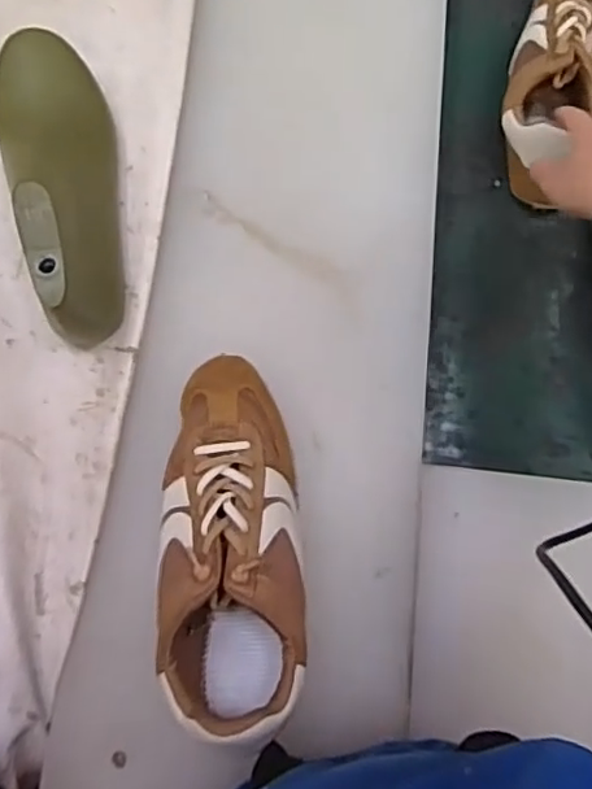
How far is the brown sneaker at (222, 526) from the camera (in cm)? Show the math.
Opposite edges: (232, 355), (229, 744)
Real span parallel to the image plane: about 26.9 cm
Span in the image = sqrt((232 - 229)^2 + (744 - 355)^2) = 389 px
Focal length: about 740 px
Depth = focal length * real span / span in the image = 740 * 26.9 / 389 = 51.2 cm
